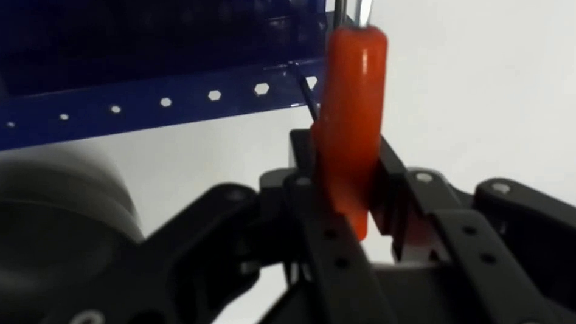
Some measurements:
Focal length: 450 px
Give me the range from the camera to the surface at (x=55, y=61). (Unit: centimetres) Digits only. 23.6
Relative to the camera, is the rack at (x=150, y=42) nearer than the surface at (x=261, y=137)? yes
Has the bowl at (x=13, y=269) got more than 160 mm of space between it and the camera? yes
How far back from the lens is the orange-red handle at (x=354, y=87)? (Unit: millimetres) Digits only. 133
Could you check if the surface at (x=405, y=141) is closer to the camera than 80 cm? yes
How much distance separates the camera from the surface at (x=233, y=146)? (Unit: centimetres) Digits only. 31.5
